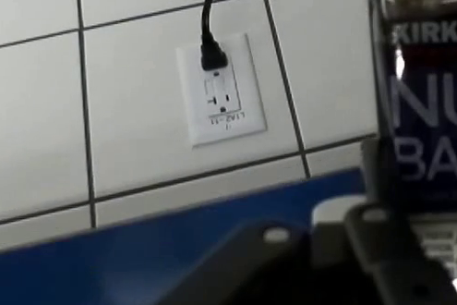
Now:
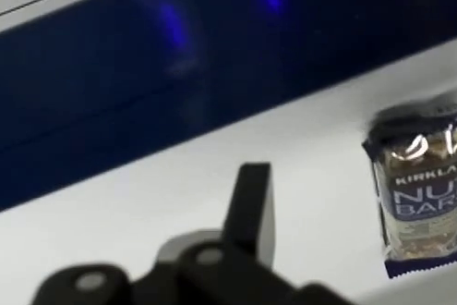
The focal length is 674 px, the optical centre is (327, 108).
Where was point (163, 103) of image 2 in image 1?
out of view
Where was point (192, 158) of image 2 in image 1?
out of view
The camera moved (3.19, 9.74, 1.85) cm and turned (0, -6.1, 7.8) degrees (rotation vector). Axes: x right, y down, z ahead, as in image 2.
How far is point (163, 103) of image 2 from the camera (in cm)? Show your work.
In image 1: out of view, so can't triangulate
Estimated depth ≈ 21.8 cm
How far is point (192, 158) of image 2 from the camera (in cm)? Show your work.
In image 1: out of view, so can't triangulate
Estimated depth ≈ 21.9 cm
